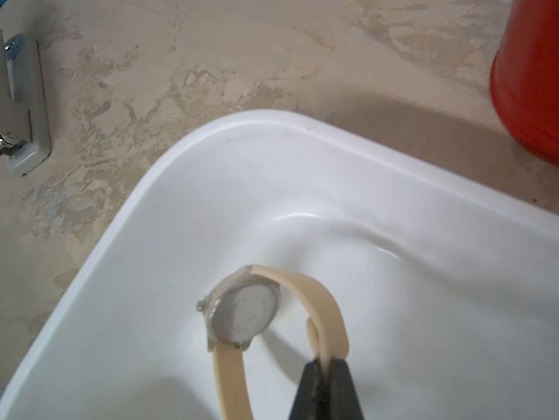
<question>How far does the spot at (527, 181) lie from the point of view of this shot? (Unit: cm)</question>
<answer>I'd say 13.6cm.</answer>
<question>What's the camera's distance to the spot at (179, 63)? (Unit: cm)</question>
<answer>Close to 25.5cm.</answer>
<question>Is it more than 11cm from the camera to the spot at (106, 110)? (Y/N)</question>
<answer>Y.</answer>
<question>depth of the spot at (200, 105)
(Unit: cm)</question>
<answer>The depth is 23.3cm.</answer>
